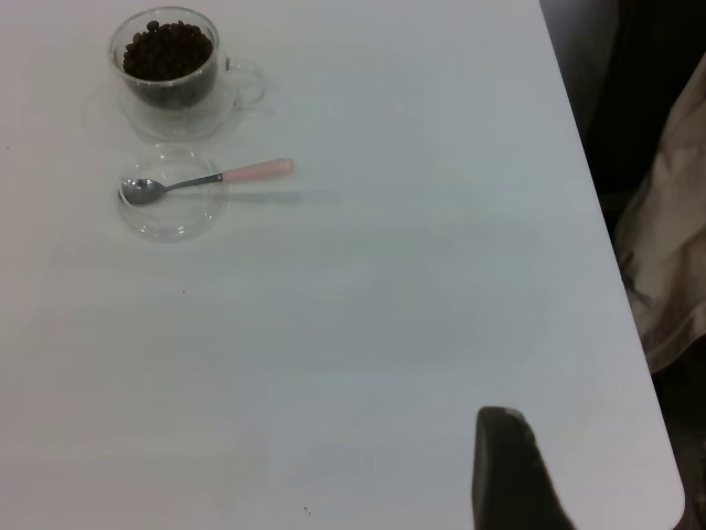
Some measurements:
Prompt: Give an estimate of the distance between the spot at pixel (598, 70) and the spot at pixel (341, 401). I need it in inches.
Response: 28.8 in

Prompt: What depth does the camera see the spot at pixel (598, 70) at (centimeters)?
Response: 98.0 cm

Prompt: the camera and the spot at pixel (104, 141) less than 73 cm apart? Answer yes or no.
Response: yes

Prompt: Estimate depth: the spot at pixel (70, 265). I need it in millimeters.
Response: 521 mm

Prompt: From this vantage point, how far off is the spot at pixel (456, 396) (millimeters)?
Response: 478 mm

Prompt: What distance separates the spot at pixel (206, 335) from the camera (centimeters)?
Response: 49.8 cm

